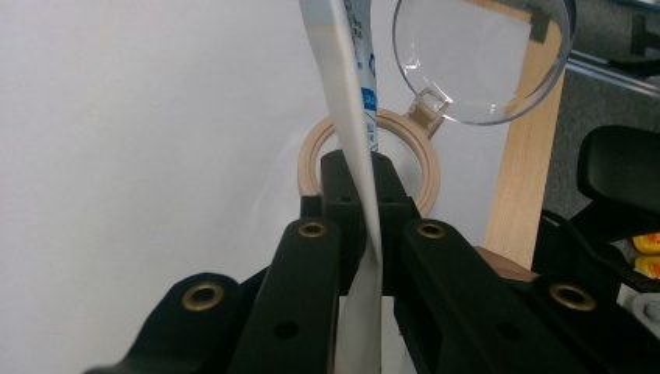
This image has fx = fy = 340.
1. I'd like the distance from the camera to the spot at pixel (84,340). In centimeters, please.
23.4 centimeters.
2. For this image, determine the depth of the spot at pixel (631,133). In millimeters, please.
352 millimeters.
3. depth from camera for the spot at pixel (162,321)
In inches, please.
2.2 inches.
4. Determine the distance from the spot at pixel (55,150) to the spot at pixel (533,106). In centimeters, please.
34.5 centimeters.
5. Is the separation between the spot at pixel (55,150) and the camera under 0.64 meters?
Yes.
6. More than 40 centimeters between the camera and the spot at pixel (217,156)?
No.
